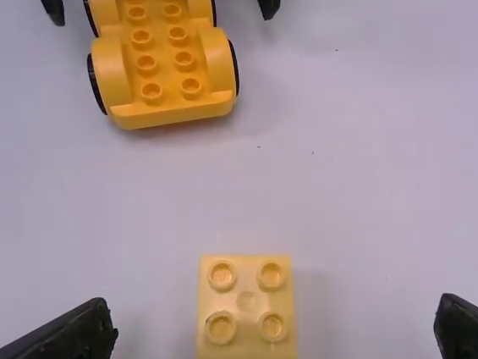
fingertips to the yellow block at x=246, y=326 - 0.5 inches
